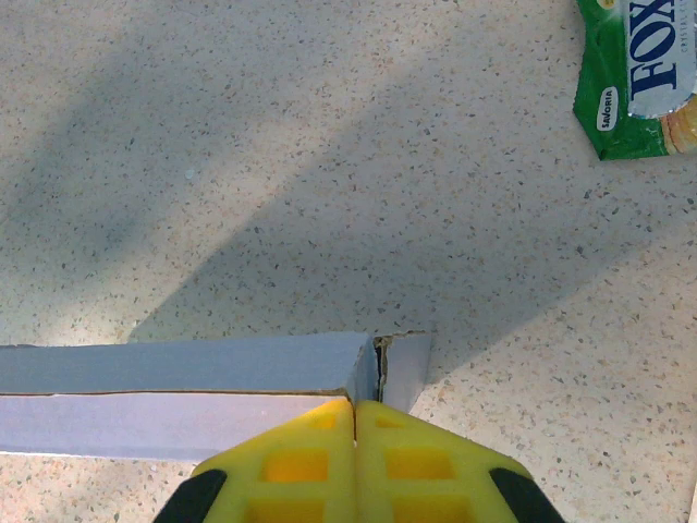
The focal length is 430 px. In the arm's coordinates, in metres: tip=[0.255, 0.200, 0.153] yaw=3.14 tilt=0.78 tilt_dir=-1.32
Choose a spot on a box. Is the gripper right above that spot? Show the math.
Box: at (172, 400)
Going straight down, the gripper lands at: (421, 406)
Error right in the picture ~ -0.045 m
Error up in the picture ~ 0.005 m
Picture right, in the arm's axes = (cos(yaw), sin(yaw)) = (cos(3.14), sin(3.14)) = (-1.000, 0.002)
Picture up, in the arm's axes = (-sin(yaw), cos(yaw)) = (-0.002, -1.000)
Move = error right * picture right + error up * picture up = -0.045 * (-1.000, 0.002) + 0.005 * (-0.002, -1.000) = (0.045, -0.005) m
Target = tip + move = (0.255, 0.200) + (0.045, -0.005) = (0.300, 0.195) m
Distance to move = sqrt(0.045**2 + (-0.005)**2) = 0.045 m
Lined up (within 0.02 m)? 0.045 >= 0.02, so no
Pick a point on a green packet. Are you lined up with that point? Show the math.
Green packet: at (635, 106)
Going straight down, the gripper lands at: (421, 406)
Error right in the picture ~ 0.123 m
Error up in the picture ~ 0.148 m
Picture right, in the arm's axes = (cos(yaw), sin(yaw)) = (cos(3.14), sin(3.14)) = (-1.000, 0.002)
Picture up, in the arm's axes = (-sin(yaw), cos(yaw)) = (-0.002, -1.000)
Move = error right * picture right + error up * picture up = 0.123 * (-1.000, 0.002) + 0.148 * (-0.002, -1.000) = (-0.123, -0.148) m
Target = tip + move = (0.255, 0.200) + (-0.123, -0.148) = (0.132, 0.052) m
Distance to move = sqrt((-0.123)**2 + (-0.148)**2) = 0.192 m
Lined up (within 0.02 m)? 0.192 >= 0.02, so no
